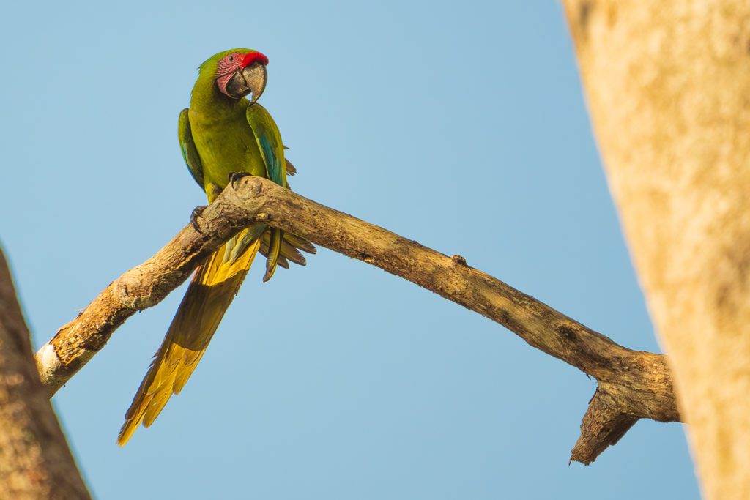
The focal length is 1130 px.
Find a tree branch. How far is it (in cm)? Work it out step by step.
Pixel: (397, 258)
Opposite edges: (122, 276), (662, 356)
Span in pixels = sqrt((662 - 122)^2 + (356 - 276)^2) = 546 px
Real span ≈ 86.0 cm
Distance from the camera = focal length * real span / span in pixels = 1130 * 86.0 / 546 = 178.0 cm
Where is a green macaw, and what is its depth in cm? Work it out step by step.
Pixel: (210, 162)
Opposite edges: (123, 444), (255, 52)
Span in pixels = sqrt((255 - 123)^2 + (444 - 52)^2) = 414 px
Real span ≈ 80.0 cm
Distance from the camera = focal length * real span / span in pixels = 1130 * 80.0 / 414 = 218.4 cm
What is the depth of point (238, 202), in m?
1.868
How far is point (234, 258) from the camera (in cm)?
202.3
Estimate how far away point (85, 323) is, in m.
1.937
